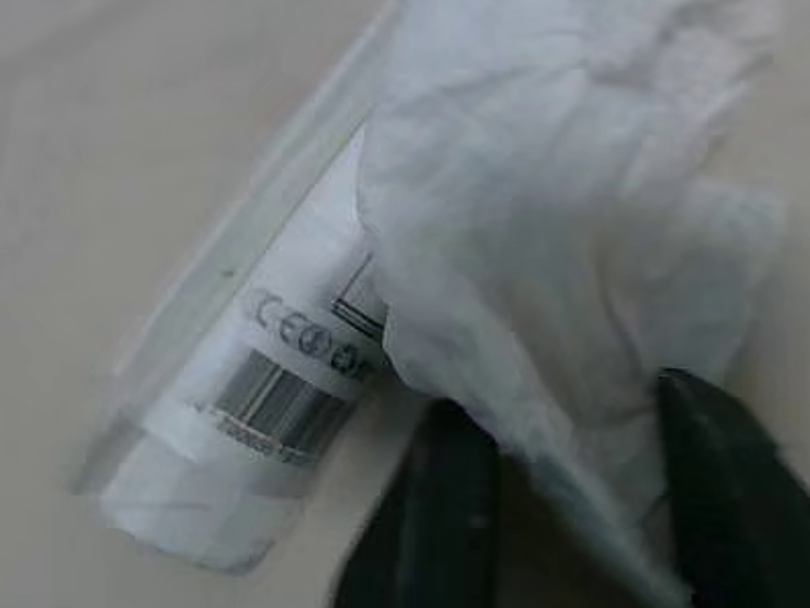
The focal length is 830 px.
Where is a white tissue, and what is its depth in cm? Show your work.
Location: (586, 27)
Edge pixels: (368, 131), (777, 231)
Size in the image = sqrt((777 - 368)^2 + (231 - 131)^2) = 421 px
Physical size: about 5.2 cm
Depth = focal length * physical size / size in the image = 830 * 5.2 / 421 = 10.3 cm
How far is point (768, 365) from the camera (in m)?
0.099
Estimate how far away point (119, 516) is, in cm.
10.2
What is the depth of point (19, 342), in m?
0.124
